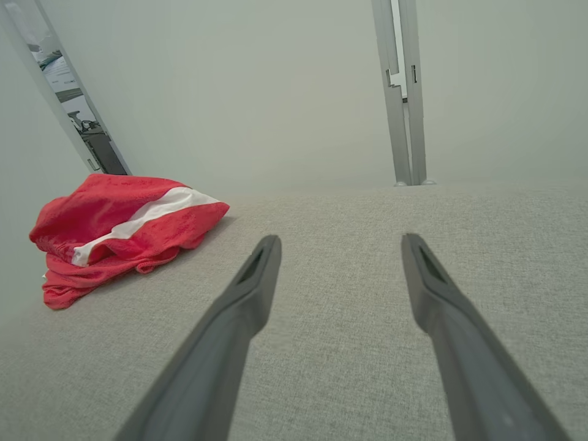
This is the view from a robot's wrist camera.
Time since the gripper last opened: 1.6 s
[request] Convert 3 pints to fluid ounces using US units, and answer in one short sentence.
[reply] Three US pints equal 48 US fluid ounces.
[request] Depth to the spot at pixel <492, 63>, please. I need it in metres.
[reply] approximately 0.526m
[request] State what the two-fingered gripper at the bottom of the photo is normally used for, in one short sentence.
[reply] It is normally used for grasping and holding objects.
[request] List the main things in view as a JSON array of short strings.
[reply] ["crumpled cloth", "gripper fingers", "flat surface", "pale panels", "metal frame post"]
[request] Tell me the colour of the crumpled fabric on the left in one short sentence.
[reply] The fabric is red with a white stripe.
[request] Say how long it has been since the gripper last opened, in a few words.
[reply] 1.6 seconds
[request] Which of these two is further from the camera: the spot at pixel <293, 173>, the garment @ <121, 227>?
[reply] the spot at pixel <293, 173>
